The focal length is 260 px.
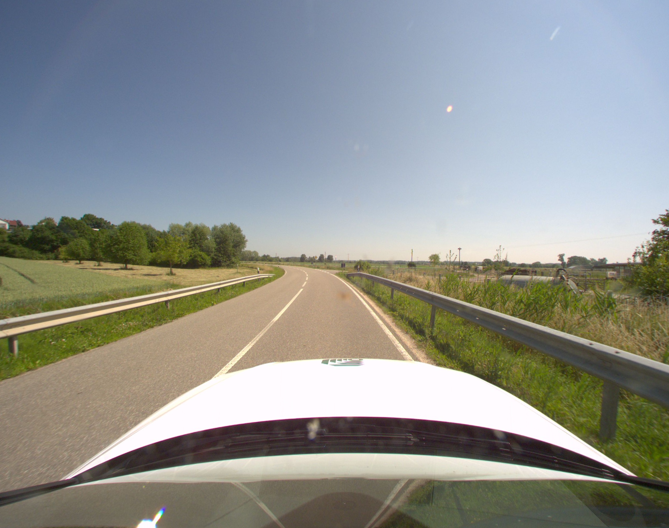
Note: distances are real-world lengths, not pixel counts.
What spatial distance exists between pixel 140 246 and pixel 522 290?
66.2 meters

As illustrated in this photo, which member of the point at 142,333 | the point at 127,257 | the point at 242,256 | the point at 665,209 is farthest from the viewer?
the point at 242,256

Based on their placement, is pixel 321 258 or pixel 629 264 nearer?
pixel 629 264

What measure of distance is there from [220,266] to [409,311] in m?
71.7

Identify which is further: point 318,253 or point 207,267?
point 207,267

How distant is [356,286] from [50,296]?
49.3 feet

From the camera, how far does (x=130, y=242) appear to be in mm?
52050

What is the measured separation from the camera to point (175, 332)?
615cm

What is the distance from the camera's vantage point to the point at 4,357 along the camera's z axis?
13.5 ft

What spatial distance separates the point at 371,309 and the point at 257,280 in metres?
14.2

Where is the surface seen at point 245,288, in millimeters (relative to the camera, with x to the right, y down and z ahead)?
(-5405, 1479, 15675)

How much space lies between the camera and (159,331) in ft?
20.7

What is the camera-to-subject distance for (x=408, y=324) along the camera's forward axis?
20.5 feet

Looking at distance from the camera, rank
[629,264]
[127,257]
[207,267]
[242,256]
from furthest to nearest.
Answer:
[242,256], [207,267], [127,257], [629,264]

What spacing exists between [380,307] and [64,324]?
7755 mm

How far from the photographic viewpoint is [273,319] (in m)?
6.98

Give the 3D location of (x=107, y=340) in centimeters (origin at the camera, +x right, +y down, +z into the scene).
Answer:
(-489, 163, 561)

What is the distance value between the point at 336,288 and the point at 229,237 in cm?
6738

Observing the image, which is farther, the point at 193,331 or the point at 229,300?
the point at 229,300

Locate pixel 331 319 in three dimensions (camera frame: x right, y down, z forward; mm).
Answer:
(-62, 1467, 6893)

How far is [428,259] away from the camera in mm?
32990

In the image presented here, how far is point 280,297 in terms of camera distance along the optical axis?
38.4ft

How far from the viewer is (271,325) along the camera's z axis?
645 cm
